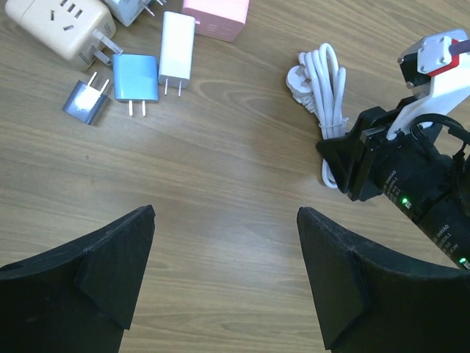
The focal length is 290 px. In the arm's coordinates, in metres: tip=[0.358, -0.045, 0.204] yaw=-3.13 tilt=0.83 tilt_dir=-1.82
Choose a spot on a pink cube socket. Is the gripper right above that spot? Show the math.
Pink cube socket: pixel (221, 18)
Spot straight below the gripper: (188, 180)
Error right in the image ≈ 0.027 m
Error up in the image ≈ 0.154 m
Image right, in the arm's axes = (cos(yaw), sin(yaw)) = (cos(-3.13), sin(-3.13)) = (-1.000, -0.012)
Image up, in the arm's axes = (-sin(yaw), cos(yaw)) = (0.012, -1.000)
Move = error right × image right + error up × image up = 0.027 × (-1.000, -0.012) + 0.154 × (0.012, -1.000) = (-0.025, -0.154) m
Target = tip + move = (0.358, -0.045) + (-0.025, -0.154) = (0.333, -0.199) m
Distance to move = √((-0.025)² + (-0.154)²) = 0.156 m
Lined up (within 0.02 m)? 0.156 ≥ 0.02, so no
